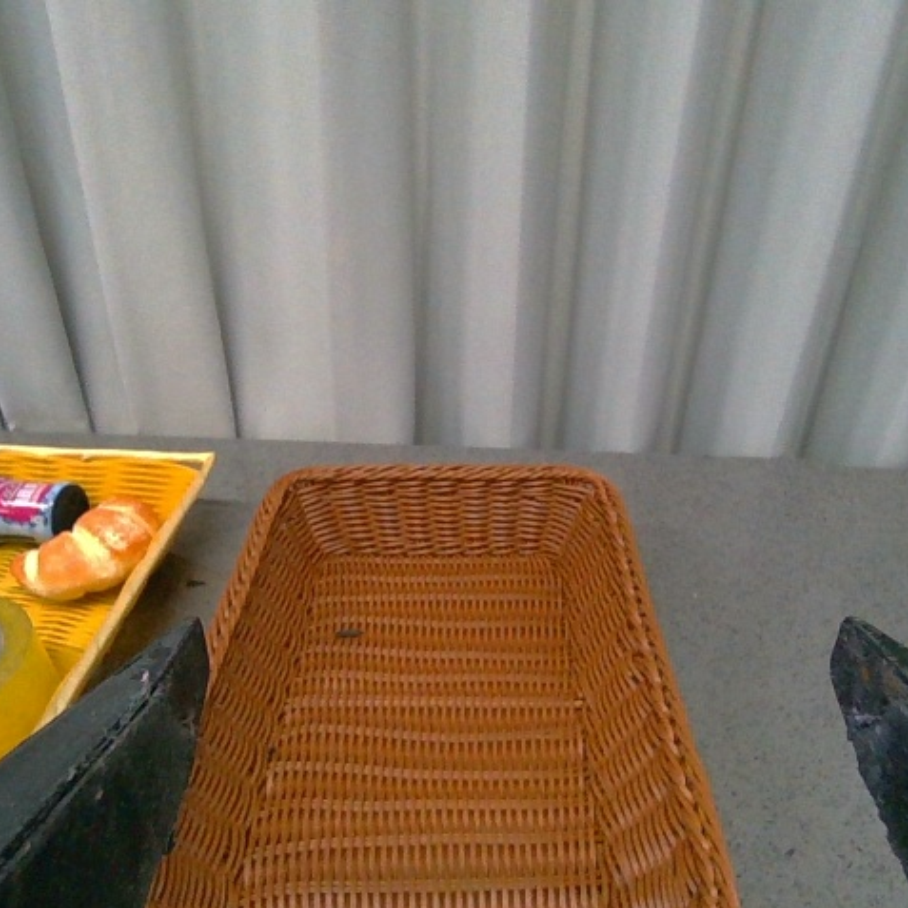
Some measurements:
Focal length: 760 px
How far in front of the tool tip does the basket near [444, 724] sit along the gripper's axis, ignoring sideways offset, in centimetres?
The basket near [444, 724]: 21.5cm.
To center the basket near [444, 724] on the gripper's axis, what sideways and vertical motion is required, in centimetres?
The gripper should go 0.8cm left and 26.3cm down.
